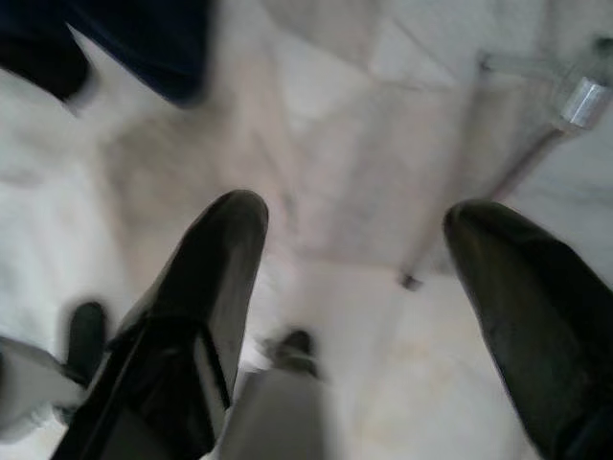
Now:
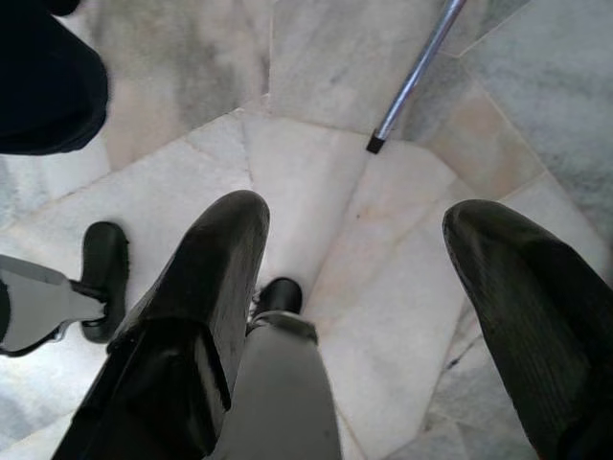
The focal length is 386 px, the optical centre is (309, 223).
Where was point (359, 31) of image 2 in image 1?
[388, 165]
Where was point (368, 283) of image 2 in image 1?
[411, 418]
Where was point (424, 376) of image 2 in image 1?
out of view
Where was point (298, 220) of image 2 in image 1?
[338, 364]
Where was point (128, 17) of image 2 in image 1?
[144, 164]
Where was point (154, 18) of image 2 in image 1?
[172, 164]
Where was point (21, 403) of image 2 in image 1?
out of view
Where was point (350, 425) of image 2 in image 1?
out of view
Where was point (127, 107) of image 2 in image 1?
[150, 261]
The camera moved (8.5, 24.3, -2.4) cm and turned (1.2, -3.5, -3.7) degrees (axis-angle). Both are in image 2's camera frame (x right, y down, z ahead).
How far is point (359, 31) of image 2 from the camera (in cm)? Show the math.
Match in image 1: (388, 165)
Lens distortion: small
With the camera's turn undone = (388, 165) rotated by (-1.2, 3.5, 3.7) degrees = (416, 178)
Parallax in y = 178 - 31 = 147 px
Pixels from centre = 178 - 223 = -45 px
Depth = (focal length * move down - pixels from centre * move ahead) / parallax = (386 * 24.3 - (-45) * (-2.4)) / 147 = (9379.8 - 108) / 147 = 9271.8 / 147 = 63.1 cm
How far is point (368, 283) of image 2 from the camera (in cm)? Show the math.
Match in image 1: (411, 418)
Lens distortion: small
With the camera's turn undone = (411, 418) rotated by (-1.2, 3.5, 3.7) degrees = (424, 439)
Parallax in y = 439 - 283 = 156 px
Pixels from centre = 439 - 223 = 216 px
Depth = (focal length * move down - pixels from centre * move ahead) / parallax = (386 * 24.3 - 216 * (-2.4)) / 156 = (9379.8 - (-518.4)) / 156 = 9898.2 / 156 = 63.5 cm
